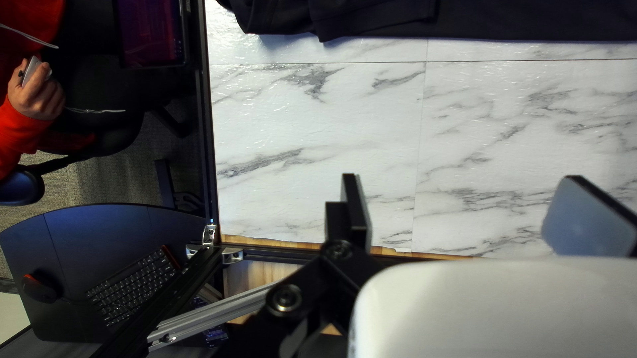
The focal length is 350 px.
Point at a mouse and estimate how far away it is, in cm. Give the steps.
Position in the image: (39, 288)
Edge pixels: (21, 280), (54, 301)
Apparent span = sqrt((54 - 21)**2 + (301 - 280)**2) = 39 px
Real span ~ 9.8 cm
Depth = focal length * real span / apparent span = 350 * 9.8 / 39 = 87.9 cm
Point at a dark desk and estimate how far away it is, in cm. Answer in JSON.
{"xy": [86, 232], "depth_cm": 86.7}
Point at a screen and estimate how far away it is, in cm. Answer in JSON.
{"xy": [149, 39], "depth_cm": 55.2}
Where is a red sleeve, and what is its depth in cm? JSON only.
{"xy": [17, 135], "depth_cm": 71.1}
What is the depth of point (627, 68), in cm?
42.6
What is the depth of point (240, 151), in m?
0.537
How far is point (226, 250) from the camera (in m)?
0.571
